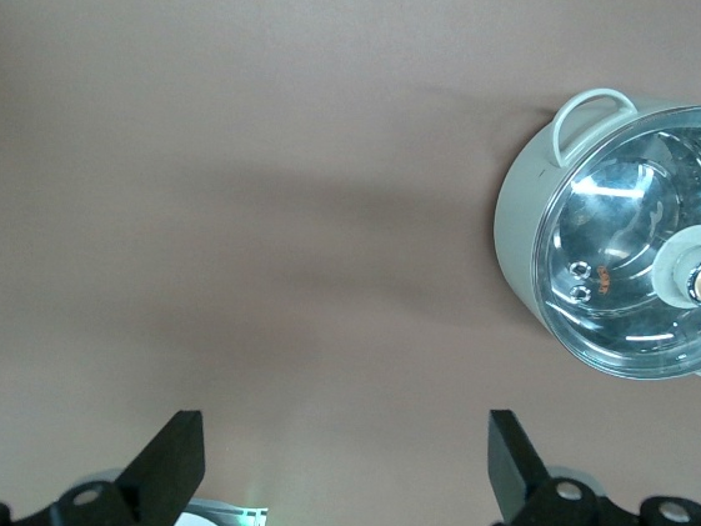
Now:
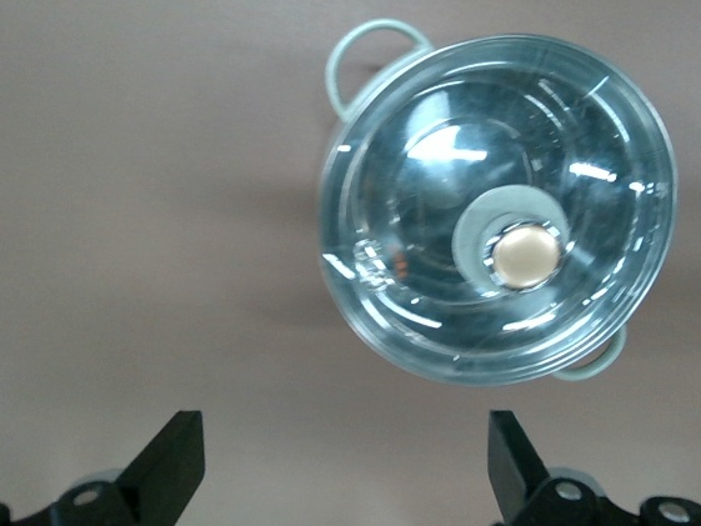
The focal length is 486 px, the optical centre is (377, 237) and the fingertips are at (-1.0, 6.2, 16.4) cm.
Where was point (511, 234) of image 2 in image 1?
out of view
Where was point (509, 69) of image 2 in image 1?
[692, 128]
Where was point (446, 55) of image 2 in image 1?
[652, 118]
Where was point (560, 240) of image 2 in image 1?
out of view
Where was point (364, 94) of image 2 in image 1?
[580, 145]
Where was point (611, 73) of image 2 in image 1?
out of view
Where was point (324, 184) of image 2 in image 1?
[546, 215]
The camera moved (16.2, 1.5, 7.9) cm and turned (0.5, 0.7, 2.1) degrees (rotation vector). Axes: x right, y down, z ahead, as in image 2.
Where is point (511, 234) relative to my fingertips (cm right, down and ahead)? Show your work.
Same point in image 1: out of view, so can't triangulate
Depth ≈ 26.7 cm
Right of the camera = (x - centre x) · depth / focal length = (511 - 377) · 26.7 / 486 = 7.4 cm
Down from the camera = (y - centre y) · depth / focal length = (234 - 237) · 26.7 / 486 = -0.2 cm
Offset = (right, down, depth) - fingertips = (7.4, -0.2, 26.7) - (-1.0, 6.2, 16.4) = (8.4, -6.4, 10.3) cm
Would closing now pinch that exact spot? no
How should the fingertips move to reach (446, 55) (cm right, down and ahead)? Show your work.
Same point in image 1: (652, 118)
Lens distortion: small
Corrected for the turn = (652, 118) rotated by (-0.5, -0.7, -2.1) degrees = (639, 113)
Disparity in x = 639 - 446 = 193 px
Pixels from centre = 639 - 377 = 262 px
Depth = (focal length · move right - pixels from centre · move ahead) / disparity = (486 · 16.2 - 262 · 7.9) / 193 = (7873.2 - 2069.8) / 193 = 5803.4 / 193 = 30.1 cm
Right of the camera = (x - centre x) · depth / focal length = (446 - 377) · 30.1 / 486 = 4.3 cm
Down from the camera = (y - centre y) · depth / focal length = (55 - 237) · 30.1 / 486 = -11.3 cm
Offset = (right, down, depth) - fingertips = (4.3, -11.3, 30.1) - (-1.0, 6.2, 16.4) = (5.3, -17.5, 13.7) cm
Would closing now pinch that exact spot? no
